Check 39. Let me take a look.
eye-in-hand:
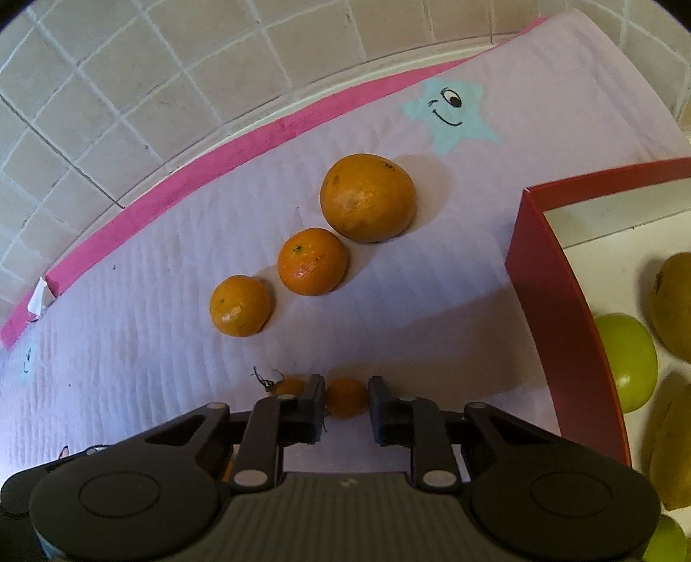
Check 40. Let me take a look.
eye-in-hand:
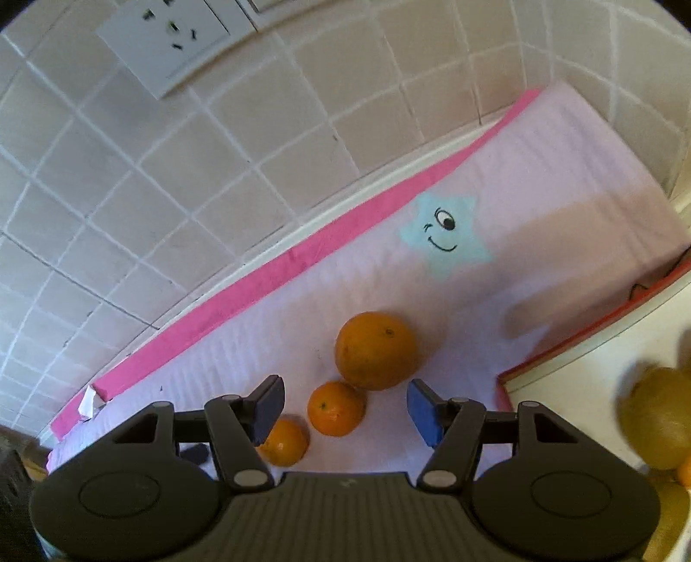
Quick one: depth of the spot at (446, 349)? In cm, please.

22.9 centimeters.

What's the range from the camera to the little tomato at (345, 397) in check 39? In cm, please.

16.1 centimeters.

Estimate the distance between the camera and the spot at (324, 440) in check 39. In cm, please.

16.6 centimeters.

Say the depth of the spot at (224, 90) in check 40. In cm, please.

18.8 centimeters.

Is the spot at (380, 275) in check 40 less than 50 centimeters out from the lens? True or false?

True.

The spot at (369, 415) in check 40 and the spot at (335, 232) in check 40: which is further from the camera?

The spot at (335, 232) in check 40.

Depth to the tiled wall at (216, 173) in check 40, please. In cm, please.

24.1 centimeters.

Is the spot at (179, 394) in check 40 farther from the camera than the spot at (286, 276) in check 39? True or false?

True.

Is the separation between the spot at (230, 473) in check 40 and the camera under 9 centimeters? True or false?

True.

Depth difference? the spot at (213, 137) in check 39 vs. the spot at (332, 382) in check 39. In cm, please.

9.7 centimeters.

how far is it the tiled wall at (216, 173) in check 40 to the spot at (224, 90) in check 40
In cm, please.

7.4 centimeters.

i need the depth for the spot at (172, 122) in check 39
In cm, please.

23.3 centimeters.

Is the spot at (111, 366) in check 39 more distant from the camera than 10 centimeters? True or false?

True.

